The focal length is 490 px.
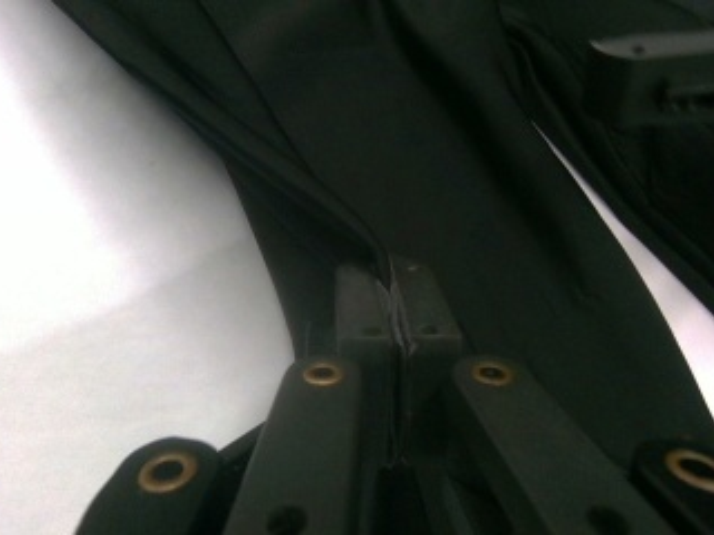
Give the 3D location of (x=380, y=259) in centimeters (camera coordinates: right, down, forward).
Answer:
(0.5, -0.2, 11.5)

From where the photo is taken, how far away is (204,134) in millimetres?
134

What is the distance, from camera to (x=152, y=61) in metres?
0.136

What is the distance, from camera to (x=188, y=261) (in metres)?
0.130

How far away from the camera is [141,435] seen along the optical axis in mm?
110

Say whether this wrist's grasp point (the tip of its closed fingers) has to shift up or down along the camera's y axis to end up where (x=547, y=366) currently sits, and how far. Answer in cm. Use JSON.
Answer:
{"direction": "down", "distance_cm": 2.6}

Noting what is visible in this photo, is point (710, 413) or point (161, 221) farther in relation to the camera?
point (710, 413)

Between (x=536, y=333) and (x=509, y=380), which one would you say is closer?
(x=509, y=380)

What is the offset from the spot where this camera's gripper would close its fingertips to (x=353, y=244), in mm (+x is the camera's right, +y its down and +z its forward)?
(-5, -14, 12)

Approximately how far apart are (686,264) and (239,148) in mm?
186

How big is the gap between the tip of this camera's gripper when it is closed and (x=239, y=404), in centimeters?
4.4

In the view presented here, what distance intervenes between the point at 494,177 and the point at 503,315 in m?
0.055

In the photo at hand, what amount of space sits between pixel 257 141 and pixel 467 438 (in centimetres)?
10.3

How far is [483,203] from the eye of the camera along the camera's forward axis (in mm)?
180

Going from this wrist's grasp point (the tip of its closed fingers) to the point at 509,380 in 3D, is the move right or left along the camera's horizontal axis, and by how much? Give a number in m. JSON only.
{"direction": "right", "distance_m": 0.018}

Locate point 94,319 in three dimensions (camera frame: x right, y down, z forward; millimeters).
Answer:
(-65, 13, 116)

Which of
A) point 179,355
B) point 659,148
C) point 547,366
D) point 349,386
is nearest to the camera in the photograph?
point 349,386

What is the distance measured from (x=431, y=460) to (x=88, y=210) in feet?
0.349

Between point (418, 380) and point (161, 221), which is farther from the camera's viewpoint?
point (161, 221)

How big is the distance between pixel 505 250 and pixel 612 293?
0.043 metres

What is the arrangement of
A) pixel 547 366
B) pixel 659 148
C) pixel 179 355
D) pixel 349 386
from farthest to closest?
pixel 659 148 > pixel 547 366 > pixel 179 355 > pixel 349 386

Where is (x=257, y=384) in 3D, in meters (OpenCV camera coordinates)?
(-0.026, 0.031, 0.125)

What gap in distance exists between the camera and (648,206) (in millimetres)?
208

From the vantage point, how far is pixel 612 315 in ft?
0.583

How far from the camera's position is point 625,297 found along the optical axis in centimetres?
18.0

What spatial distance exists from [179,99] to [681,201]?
8.33 inches

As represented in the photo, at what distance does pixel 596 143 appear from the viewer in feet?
0.691
